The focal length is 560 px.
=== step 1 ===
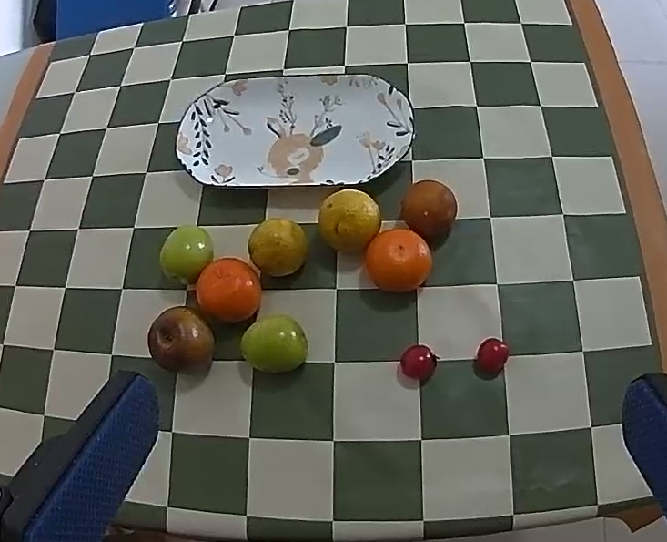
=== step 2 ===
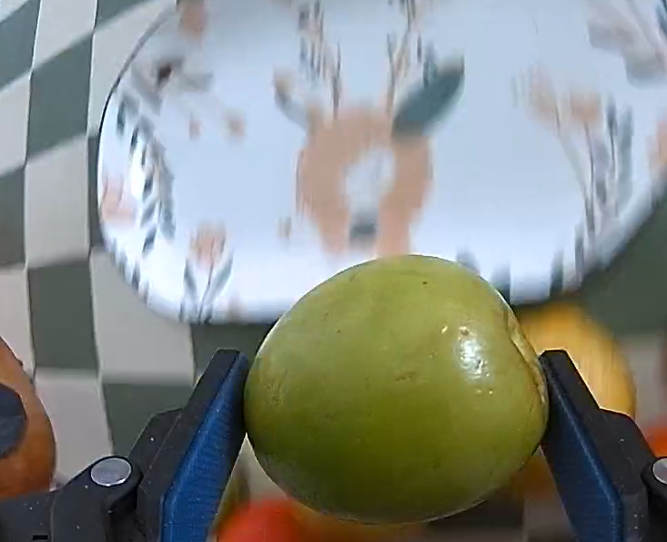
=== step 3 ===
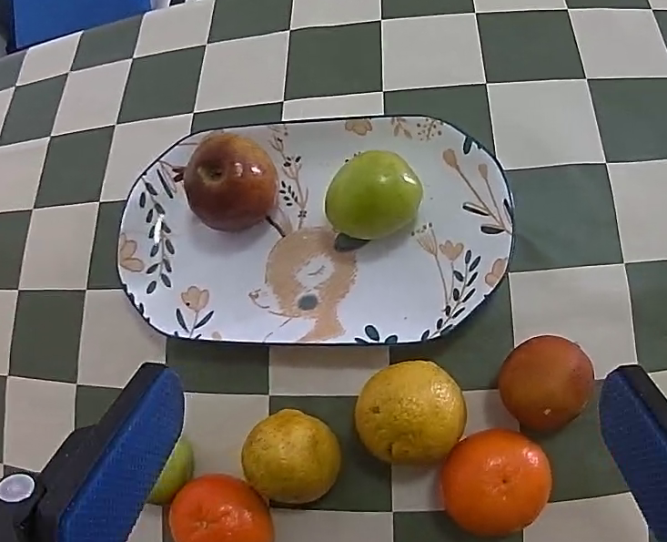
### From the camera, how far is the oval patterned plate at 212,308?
14.8 inches

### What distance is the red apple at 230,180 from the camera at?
13.5 inches

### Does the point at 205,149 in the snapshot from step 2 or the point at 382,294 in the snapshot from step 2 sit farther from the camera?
the point at 205,149 in the snapshot from step 2

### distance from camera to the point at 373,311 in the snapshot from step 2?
3.6 inches

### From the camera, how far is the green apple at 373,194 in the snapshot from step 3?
13.0 inches

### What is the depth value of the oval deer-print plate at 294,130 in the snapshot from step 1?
24.8 inches

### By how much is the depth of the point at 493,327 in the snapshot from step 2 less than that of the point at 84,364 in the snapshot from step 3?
11.9 inches

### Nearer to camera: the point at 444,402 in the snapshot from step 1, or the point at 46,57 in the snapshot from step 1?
the point at 444,402 in the snapshot from step 1

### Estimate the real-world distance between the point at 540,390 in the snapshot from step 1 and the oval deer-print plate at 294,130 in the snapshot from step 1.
15.2 inches

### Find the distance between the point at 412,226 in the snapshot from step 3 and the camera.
14.3 inches

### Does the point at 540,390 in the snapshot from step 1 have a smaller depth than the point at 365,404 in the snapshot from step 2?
no

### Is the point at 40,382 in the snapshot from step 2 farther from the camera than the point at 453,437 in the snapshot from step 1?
no

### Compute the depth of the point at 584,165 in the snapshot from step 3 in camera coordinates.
14.1 inches

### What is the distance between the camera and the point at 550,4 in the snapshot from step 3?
15.9 inches

